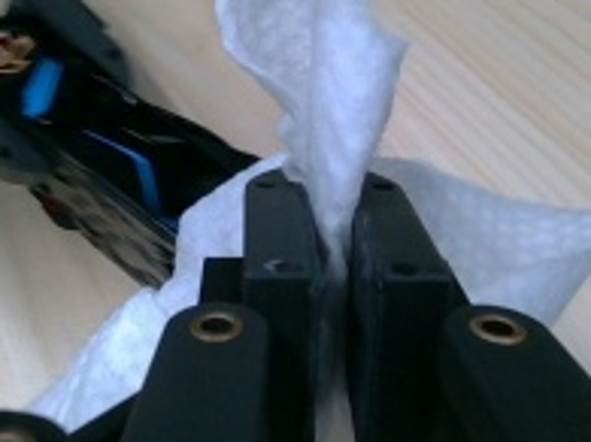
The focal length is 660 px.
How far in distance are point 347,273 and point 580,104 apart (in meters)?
0.163

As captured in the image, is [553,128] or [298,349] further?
[553,128]

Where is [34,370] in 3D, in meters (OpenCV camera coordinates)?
(-0.071, 0.041, 0.177)

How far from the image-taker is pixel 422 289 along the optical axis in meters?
0.075

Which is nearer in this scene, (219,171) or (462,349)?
(462,349)

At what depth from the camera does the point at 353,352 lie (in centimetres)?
8.6

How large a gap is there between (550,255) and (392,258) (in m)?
0.041

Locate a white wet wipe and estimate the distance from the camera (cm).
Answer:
(322,49), 9.8 cm

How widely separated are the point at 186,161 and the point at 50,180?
0.137 feet

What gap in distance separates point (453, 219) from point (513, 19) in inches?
6.57

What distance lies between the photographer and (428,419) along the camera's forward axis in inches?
3.06

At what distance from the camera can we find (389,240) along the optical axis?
0.274 ft

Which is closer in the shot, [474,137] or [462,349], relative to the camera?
[462,349]

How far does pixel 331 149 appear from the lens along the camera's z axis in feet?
0.314

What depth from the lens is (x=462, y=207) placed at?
11.0cm

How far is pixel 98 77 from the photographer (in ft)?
0.516

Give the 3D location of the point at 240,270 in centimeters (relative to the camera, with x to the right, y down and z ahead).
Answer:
(-0.7, 0.6, 8.6)

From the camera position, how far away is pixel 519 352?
0.067 metres
